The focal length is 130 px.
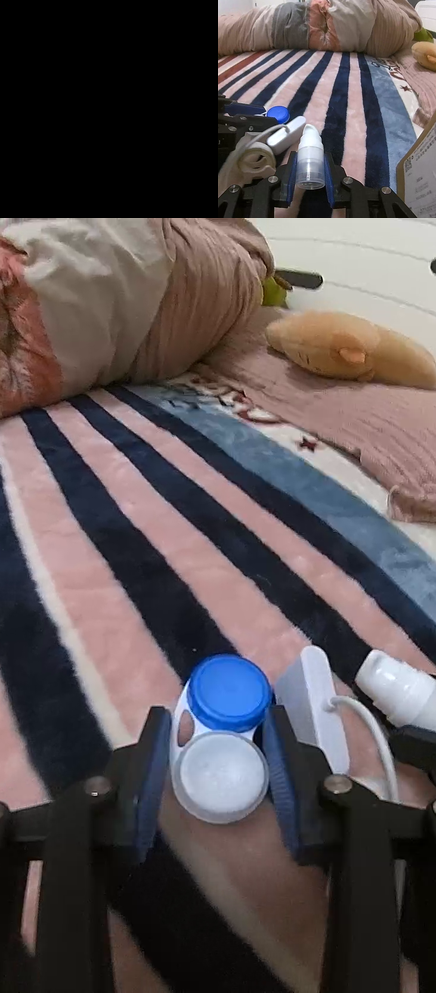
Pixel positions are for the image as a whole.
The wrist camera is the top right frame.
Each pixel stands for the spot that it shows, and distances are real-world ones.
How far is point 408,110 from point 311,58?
33.7 cm

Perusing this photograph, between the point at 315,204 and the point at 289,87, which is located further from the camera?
the point at 289,87

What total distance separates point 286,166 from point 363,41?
519 mm

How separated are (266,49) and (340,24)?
339 millimetres

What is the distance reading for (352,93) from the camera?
0.26 meters

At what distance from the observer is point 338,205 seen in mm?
61

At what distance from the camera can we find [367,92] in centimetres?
26.5

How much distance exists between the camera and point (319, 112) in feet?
0.66

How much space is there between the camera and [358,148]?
157 mm

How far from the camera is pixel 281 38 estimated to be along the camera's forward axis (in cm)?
45.0

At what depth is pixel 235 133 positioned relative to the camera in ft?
0.25

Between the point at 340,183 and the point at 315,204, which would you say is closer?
the point at 340,183

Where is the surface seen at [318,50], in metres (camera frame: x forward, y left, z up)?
(0.508, 0.031, 0.248)

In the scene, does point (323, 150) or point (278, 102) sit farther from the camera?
point (278, 102)

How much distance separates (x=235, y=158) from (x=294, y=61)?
1.133 feet

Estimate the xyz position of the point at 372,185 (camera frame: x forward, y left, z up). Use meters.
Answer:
(0.119, -0.055, -0.083)

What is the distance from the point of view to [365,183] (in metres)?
0.12
